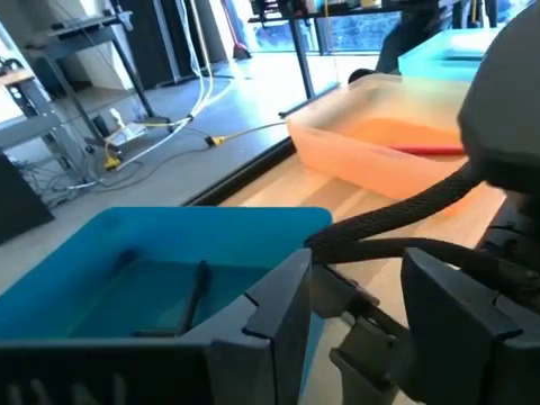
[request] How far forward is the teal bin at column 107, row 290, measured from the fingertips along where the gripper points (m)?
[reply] Estimated 0.217 m.
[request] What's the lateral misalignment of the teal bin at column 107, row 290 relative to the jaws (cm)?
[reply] Probably 22.8 cm left.
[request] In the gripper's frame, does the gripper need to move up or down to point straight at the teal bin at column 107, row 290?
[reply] The gripper should go down.
